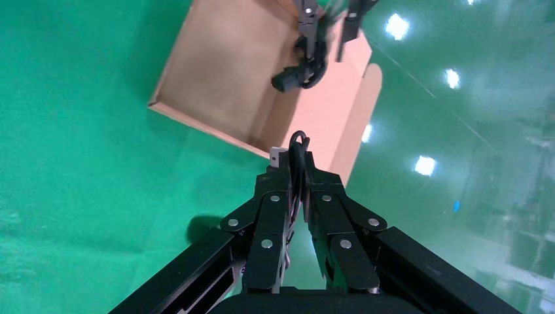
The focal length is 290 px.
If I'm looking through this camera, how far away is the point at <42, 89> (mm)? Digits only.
294
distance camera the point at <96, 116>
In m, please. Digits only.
0.323
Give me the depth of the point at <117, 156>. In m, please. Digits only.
0.339
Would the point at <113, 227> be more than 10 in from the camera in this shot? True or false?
True.
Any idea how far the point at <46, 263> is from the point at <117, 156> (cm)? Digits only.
13.8
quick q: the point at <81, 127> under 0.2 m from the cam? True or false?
False.
